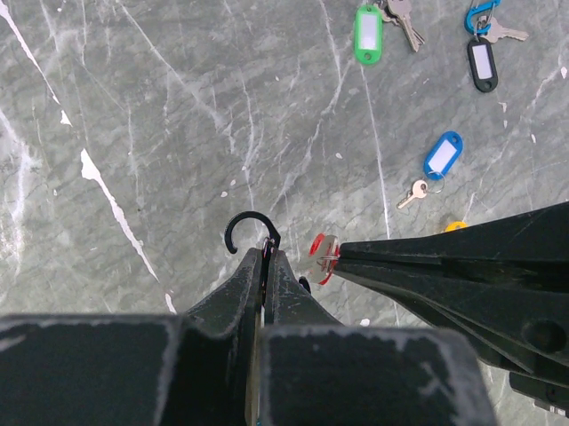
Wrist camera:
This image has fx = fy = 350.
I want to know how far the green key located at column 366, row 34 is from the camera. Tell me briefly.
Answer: Looks like 0.279 m.
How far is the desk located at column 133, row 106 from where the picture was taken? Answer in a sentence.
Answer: The desk located at column 133, row 106 sits about 0.243 m away.
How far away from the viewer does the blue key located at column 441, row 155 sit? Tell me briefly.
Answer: Looks like 0.285 m.
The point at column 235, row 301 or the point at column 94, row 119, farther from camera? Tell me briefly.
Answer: It's the point at column 94, row 119.
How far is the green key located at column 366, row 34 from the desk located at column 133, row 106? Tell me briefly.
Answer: Around 0.189 m, point to point.
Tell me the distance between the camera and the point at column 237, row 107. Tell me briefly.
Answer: 0.258 m from the camera.
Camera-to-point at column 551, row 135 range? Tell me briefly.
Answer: 0.316 m, roughly.
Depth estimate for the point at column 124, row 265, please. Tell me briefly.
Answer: I'd estimate 0.236 m.
